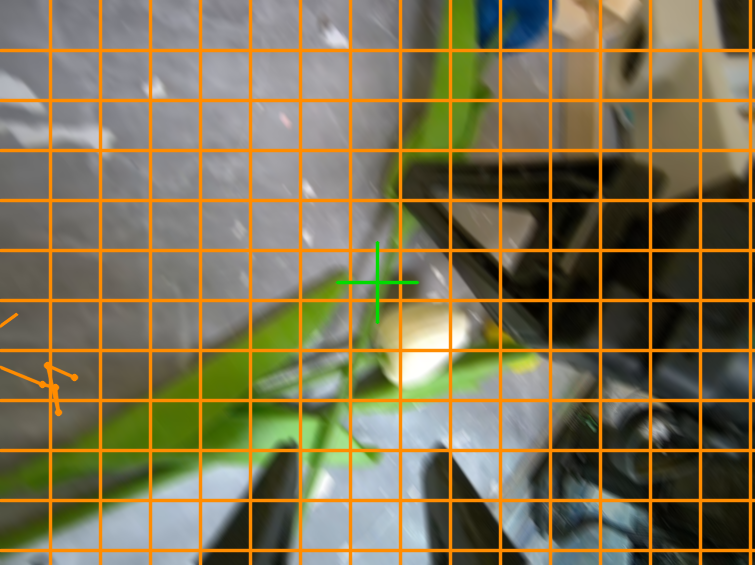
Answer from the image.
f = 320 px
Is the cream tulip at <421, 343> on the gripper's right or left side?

right

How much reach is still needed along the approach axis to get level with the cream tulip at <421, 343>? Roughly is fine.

~6 centimetres

